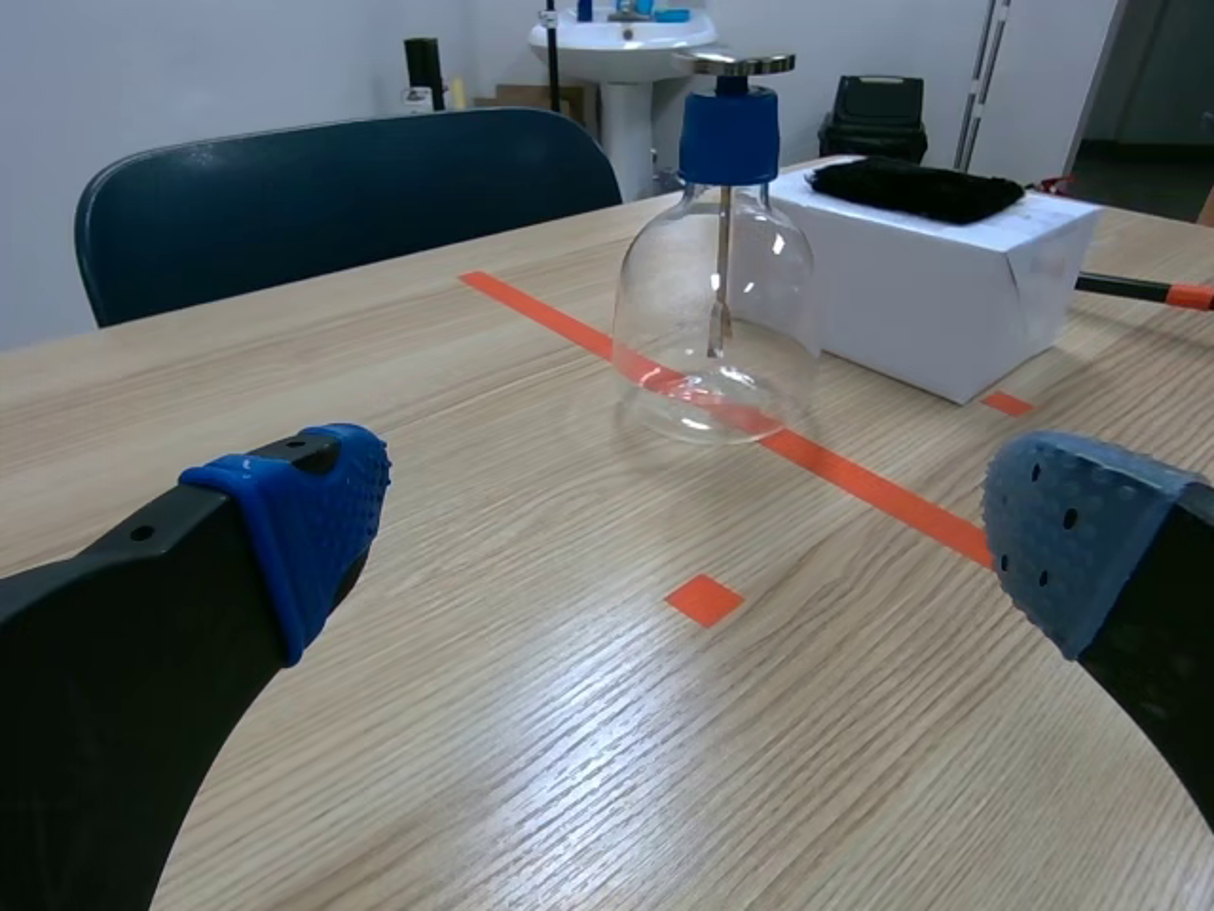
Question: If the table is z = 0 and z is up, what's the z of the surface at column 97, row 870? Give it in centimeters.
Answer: 11.7

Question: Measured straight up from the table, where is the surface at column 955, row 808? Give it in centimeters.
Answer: 0.0

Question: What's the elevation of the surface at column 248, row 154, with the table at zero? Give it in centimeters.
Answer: 6.7

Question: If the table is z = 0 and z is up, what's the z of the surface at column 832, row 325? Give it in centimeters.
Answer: 1.7

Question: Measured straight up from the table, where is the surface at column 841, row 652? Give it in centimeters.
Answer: 0.0

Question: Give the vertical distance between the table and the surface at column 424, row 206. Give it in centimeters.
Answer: 1.8

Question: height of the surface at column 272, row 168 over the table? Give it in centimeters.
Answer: 5.7

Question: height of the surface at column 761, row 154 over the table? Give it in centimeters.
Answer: 12.1

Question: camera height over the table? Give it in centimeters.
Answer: 18.3

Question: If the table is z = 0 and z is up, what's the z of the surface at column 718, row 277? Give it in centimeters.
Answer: 7.9

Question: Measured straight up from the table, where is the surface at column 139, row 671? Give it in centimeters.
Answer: 12.8

